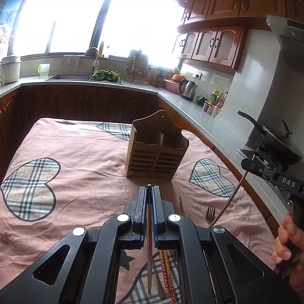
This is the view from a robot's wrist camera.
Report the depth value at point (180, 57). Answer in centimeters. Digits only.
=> 144.6
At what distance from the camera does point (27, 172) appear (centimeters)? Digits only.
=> 27.4
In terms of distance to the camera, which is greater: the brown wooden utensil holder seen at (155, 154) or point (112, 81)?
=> point (112, 81)
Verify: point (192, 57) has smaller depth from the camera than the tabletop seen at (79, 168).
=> no
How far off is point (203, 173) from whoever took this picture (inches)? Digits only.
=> 19.8
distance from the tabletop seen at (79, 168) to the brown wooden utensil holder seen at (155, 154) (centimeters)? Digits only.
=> 21.0
